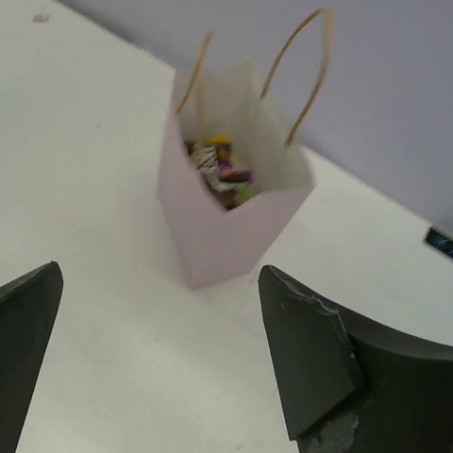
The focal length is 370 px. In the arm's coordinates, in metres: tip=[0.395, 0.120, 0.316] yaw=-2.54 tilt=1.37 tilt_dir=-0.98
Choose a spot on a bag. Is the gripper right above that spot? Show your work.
Bag: pixel (220, 243)
Where the gripper would land: (152, 370)
Gap right in the image ≈ 0.055 m
Gap up in the image ≈ 0.091 m
Image right, in the arm's axes = (cos(yaw), sin(yaw)) = (cos(-2.54), sin(-2.54)) = (-0.824, -0.566)
Image up, in the arm's axes = (-sin(yaw), cos(yaw)) = (0.566, -0.824)
Move = gap right × image right + gap up × image up = 0.055 × (-0.824, -0.566) + 0.091 × (0.566, -0.824) = (0.006, -0.106) m
Target = tip + move = (0.395, 0.120) + (0.006, -0.106) = (0.401, 0.014) m
Distance to move = √(0.006² + (-0.106)²) = 0.106 m
Lined up (within 0.02 m)? 0.106 ≥ 0.02, so no
